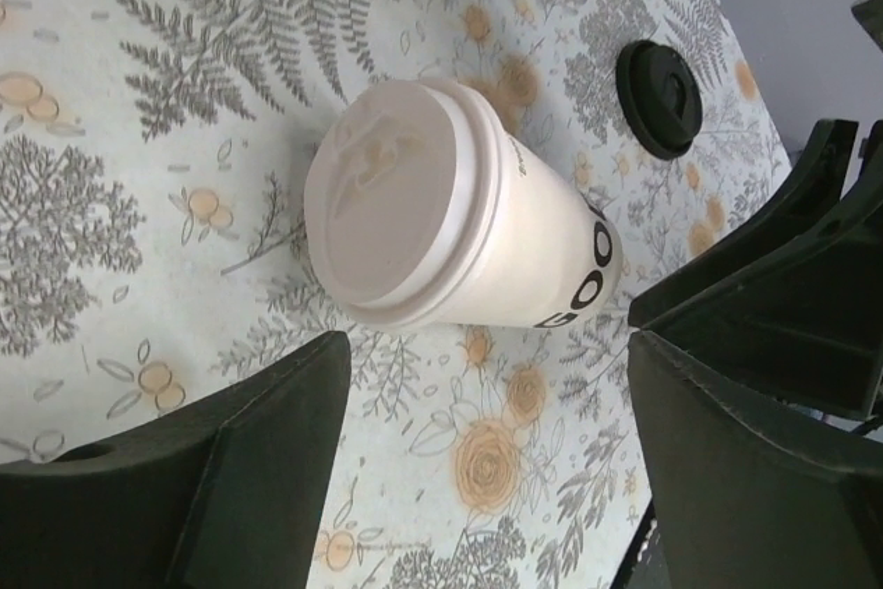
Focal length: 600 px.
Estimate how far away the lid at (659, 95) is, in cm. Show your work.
True size ≈ 8.6 cm
Opposite edges: (641, 41), (679, 155)
Size in pixels = sqrt((679 - 641)^2 + (155 - 41)^2) = 120 px
Distance = focal length * true size / size in pixels = 600 * 8.6 / 120 = 43.0 cm
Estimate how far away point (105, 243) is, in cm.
18.7
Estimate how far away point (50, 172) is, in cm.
18.1
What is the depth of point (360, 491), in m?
0.23
